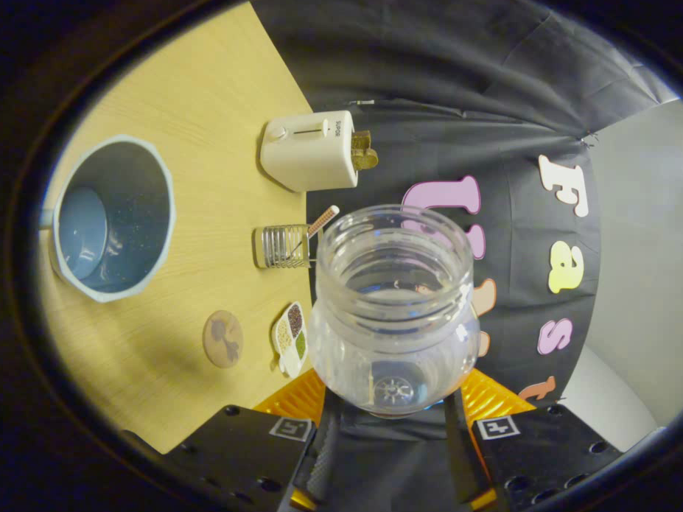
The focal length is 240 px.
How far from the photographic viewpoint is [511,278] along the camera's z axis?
0.734 m

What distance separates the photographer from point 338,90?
0.681 meters

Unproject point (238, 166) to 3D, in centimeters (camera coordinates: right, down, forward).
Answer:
(-17.0, -15.8, 33.4)

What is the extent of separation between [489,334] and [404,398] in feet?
2.906

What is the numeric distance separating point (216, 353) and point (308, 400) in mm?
220

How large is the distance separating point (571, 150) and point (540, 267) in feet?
2.551

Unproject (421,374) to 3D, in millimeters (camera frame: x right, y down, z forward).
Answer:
(28, 53, 79)

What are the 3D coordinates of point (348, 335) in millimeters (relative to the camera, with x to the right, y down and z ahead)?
(1, 32, 82)

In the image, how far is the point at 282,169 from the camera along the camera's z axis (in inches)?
16.00

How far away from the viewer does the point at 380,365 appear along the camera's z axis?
8.2cm

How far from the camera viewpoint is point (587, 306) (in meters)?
0.687

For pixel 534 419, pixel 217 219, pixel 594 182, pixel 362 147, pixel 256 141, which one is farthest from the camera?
pixel 594 182

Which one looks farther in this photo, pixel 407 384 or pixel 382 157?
pixel 382 157

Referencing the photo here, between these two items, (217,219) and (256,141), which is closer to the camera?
(217,219)

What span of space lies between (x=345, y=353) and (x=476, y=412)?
6.3 centimetres

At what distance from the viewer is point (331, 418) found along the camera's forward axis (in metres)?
0.080

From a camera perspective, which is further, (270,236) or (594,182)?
(594,182)

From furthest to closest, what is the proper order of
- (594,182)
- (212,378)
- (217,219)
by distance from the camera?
(594,182), (217,219), (212,378)

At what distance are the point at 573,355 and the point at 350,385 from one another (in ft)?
4.574

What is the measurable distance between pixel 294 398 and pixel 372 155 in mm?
494

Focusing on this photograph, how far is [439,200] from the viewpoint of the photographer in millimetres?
789

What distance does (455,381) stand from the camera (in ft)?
0.262

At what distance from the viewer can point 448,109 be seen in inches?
29.33
